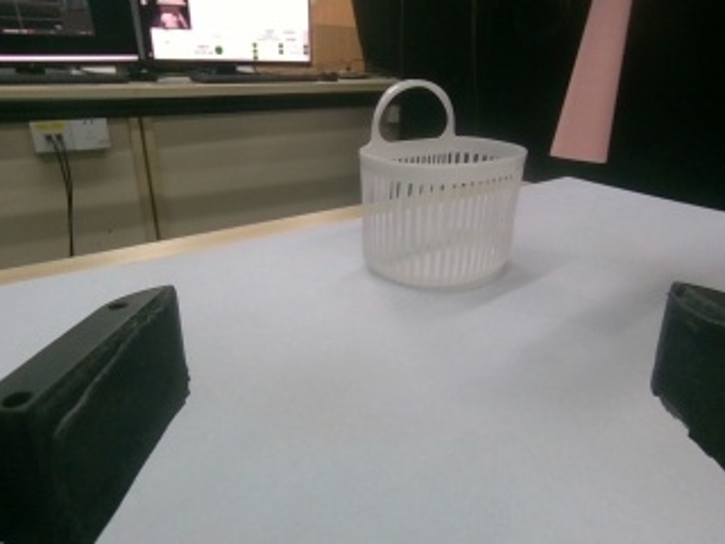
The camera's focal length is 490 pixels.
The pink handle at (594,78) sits 11 inches from the camera.
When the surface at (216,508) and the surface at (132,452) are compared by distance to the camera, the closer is the surface at (132,452).
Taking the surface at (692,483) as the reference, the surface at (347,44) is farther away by 78 inches.
